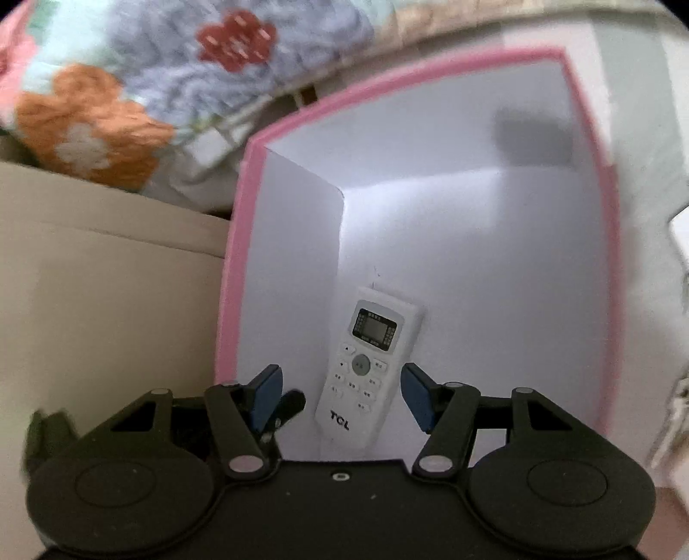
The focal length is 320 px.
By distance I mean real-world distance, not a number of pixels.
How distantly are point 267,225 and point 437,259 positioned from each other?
12.2 centimetres

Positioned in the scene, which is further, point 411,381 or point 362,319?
point 362,319

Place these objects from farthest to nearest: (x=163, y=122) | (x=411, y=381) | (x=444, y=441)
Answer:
(x=163, y=122) > (x=411, y=381) > (x=444, y=441)

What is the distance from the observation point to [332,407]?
0.799 feet

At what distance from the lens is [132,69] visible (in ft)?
0.43

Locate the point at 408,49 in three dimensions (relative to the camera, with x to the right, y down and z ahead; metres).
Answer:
(0.050, -0.179, 0.177)

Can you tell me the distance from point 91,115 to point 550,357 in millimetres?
358

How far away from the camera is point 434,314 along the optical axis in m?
0.22

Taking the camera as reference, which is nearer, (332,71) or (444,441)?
(444,441)

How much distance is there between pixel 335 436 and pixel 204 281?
0.533 feet

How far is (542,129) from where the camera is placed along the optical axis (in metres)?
0.14

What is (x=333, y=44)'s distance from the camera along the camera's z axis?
0.478 feet

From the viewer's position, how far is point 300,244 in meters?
0.24

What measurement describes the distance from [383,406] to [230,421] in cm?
16.3

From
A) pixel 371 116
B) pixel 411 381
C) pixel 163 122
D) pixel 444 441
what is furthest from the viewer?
pixel 163 122

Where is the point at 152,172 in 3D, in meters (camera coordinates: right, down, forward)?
(-0.169, -0.115, 0.240)

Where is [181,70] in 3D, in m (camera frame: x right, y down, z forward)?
(-0.098, -0.141, 0.144)

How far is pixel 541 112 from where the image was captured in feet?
0.42

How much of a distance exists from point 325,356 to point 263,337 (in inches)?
2.68

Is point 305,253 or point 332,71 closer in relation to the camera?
point 332,71

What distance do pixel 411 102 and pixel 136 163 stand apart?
22.6cm

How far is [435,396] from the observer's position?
96mm

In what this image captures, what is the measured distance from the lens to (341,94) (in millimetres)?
153
